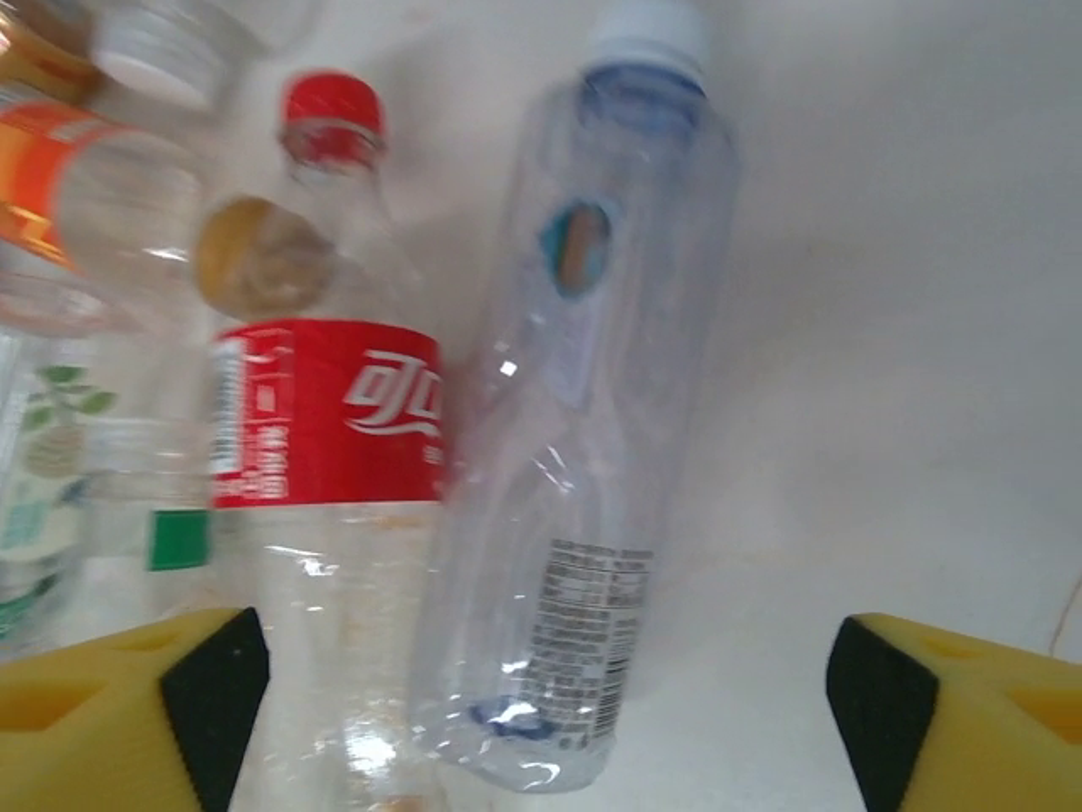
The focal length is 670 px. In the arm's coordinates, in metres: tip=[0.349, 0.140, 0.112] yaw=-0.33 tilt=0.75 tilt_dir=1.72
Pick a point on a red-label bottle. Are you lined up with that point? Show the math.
Red-label bottle: at (323, 425)
Where the gripper would land if lowered vertically: (642, 605)
Gap right in the image ≈ -0.072 m
Gap up in the image ≈ 0.039 m
Image right, in the arm's axes = (cos(yaw), sin(yaw)) = (cos(-0.33), sin(-0.33)) = (0.946, -0.324)
Image up, in the arm's axes = (-sin(yaw), cos(yaw)) = (0.324, 0.946)
Move = gap right × image right + gap up × image up = -0.072 × (0.946, -0.324) + 0.039 × (0.324, 0.946) = (-0.055, 0.060) m
Target = tip + move = (0.349, 0.140) + (-0.055, 0.060) = (0.294, 0.200) m
Length of the move = √((-0.055)² + 0.060²) = 0.081 m
Lined up (within 0.02 m)? 0.081 ≥ 0.02, so no
